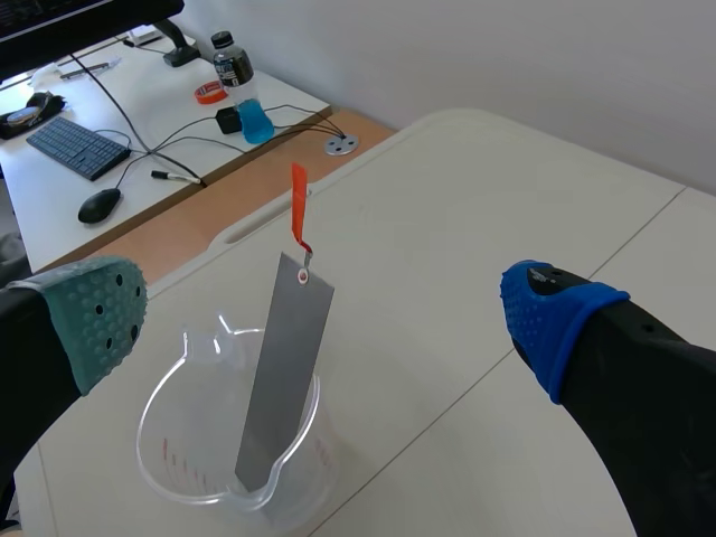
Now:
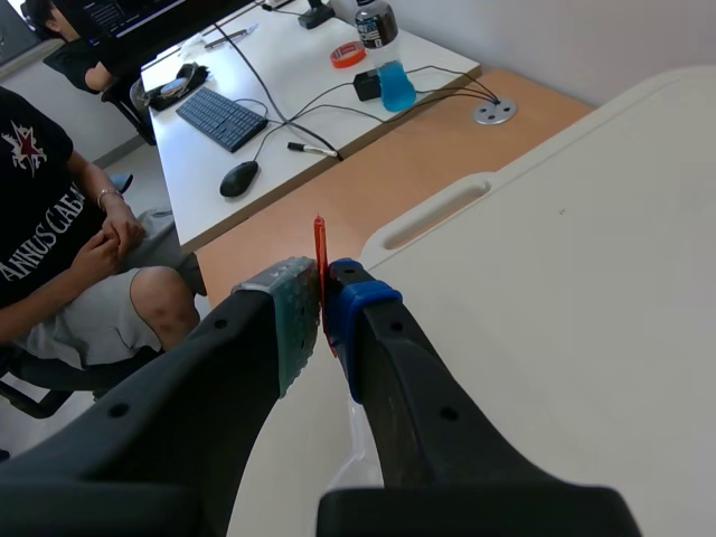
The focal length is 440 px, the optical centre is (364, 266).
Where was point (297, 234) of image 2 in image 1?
[160, 254]
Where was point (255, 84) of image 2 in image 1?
[117, 116]
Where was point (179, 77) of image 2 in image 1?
[30, 106]
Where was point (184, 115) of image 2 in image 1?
[36, 144]
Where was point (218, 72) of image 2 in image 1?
[76, 102]
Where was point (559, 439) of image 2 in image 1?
[348, 359]
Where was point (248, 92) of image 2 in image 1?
[110, 123]
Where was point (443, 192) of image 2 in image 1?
[277, 199]
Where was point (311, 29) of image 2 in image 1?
[176, 67]
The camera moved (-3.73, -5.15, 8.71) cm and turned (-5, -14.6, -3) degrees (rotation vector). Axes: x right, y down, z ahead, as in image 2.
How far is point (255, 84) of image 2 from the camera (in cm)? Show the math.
In image 1: (117, 116)
Lens distortion: small
Corrected for the turn = (117, 116) rotated by (5, 14.6, 3) degrees = (251, 80)
Parallax in x = 251 - 255 = -4 px, too small to triangulate
Depth: about 118.8 cm
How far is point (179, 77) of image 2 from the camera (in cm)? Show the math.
In image 1: (30, 106)
Lens distortion: small
Corrected for the turn = (30, 106) rotated by (5, 14.6, 3) degrees = (181, 74)
Parallax in y = 74 - 77 = -3 px, too small to triangulate
Depth: about 137.4 cm
